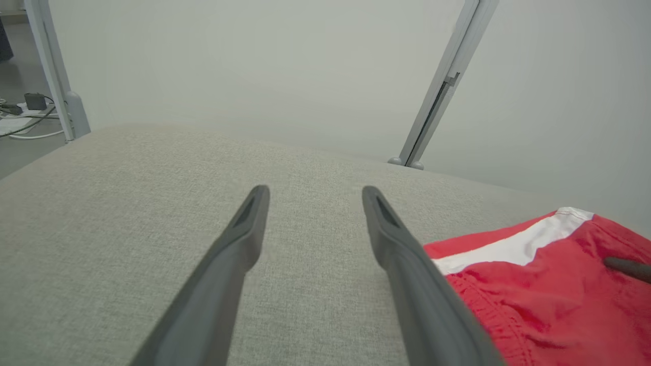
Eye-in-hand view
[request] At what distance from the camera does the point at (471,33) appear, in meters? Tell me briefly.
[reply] The distance between the lens and the point at (471,33) is 0.588 m.
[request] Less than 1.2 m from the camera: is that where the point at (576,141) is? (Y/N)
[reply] Y
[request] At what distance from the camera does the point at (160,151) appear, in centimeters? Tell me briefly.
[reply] The camera is separated from the point at (160,151) by 34.6 cm.
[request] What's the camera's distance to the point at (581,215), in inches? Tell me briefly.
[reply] The z-distance from the camera to the point at (581,215) is 12.3 in.
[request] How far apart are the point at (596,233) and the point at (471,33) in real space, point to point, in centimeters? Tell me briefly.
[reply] The distance of the point at (596,233) from the point at (471,33) is about 50.3 cm.
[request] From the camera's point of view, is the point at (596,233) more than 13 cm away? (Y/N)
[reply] Y
